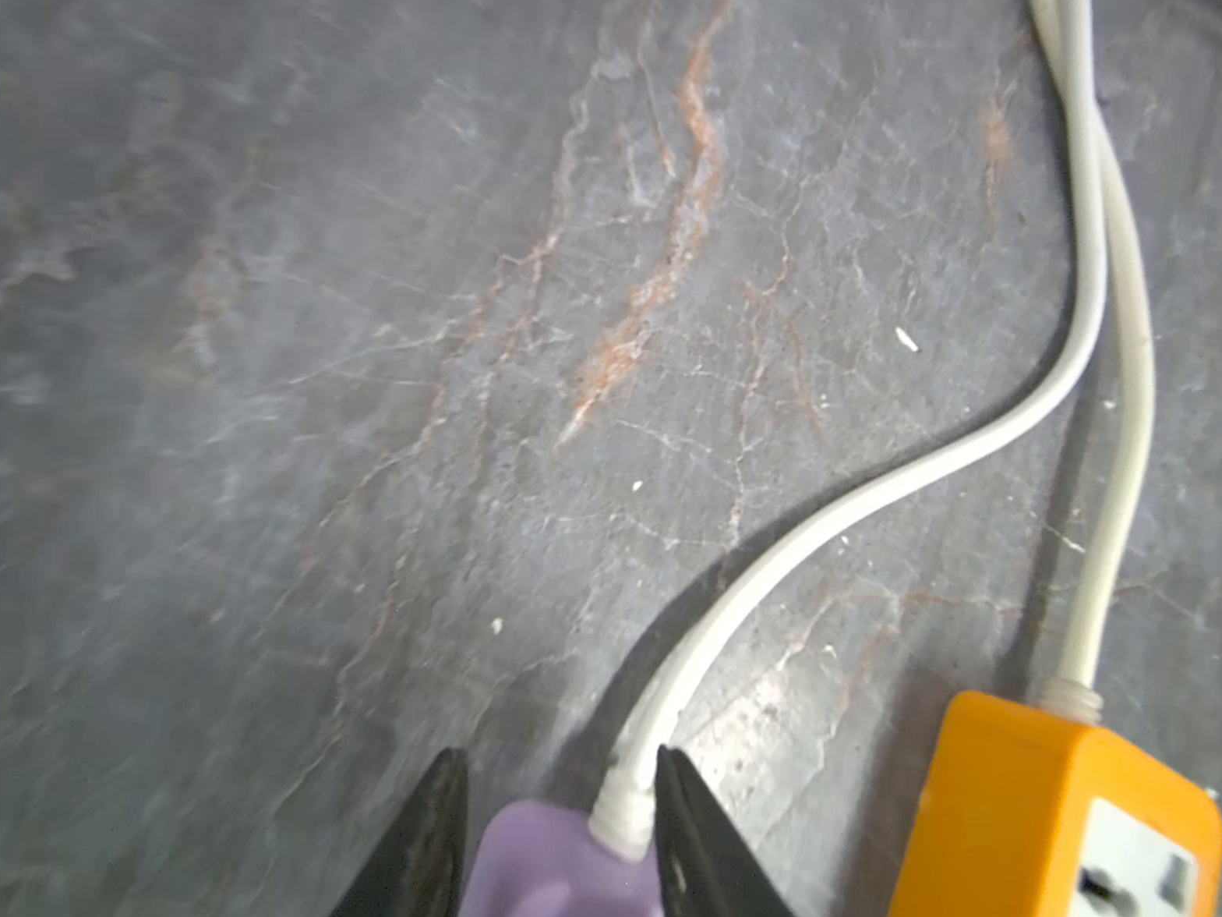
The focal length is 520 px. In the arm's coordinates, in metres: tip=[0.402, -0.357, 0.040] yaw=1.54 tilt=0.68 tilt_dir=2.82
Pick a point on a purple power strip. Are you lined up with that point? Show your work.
Purple power strip: at (549, 872)
Spot straight below the gripper: (531, 732)
Offset right in the picture ≈ 0.004 m
Offset up in the picture ≈ -0.024 m
Picture right, in the arm's axes = (cos(yaw), sin(yaw)) = (cos(1.54), sin(1.54)) = (0.031, 1.000)
Picture up, in the arm's axes = (-sin(yaw), cos(yaw)) = (-1.000, 0.031)
Move = offset right × picture right + offset up × picture up = 0.004 × (0.031, 1.000) + (-0.024) × (-1.000, 0.031) = (0.024, 0.003) m
Target = tip + move = (0.402, -0.357) + (0.024, 0.003) = (0.426, -0.354) m
Distance to move = √(0.024² + 0.003²) = 0.024 m
Lined up (within 0.02 m)? 0.024 ≥ 0.02, so no
